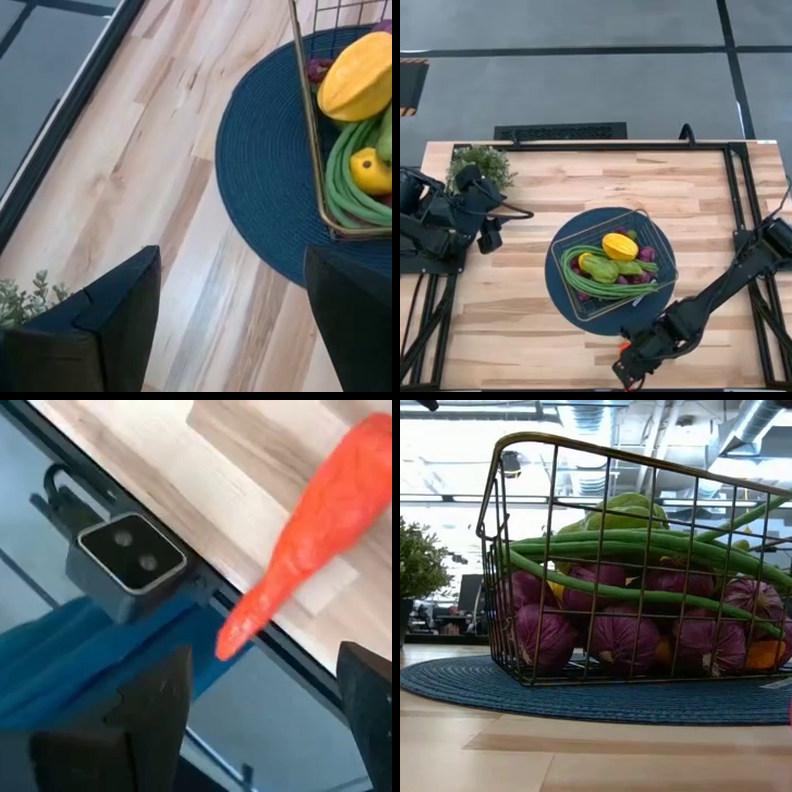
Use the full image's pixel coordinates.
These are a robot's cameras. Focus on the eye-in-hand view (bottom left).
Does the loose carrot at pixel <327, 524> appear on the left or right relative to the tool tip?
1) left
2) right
2)
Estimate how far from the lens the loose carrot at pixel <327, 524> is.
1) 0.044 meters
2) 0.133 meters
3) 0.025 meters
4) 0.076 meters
2)
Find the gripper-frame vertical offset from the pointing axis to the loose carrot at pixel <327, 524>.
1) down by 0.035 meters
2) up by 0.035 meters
2)
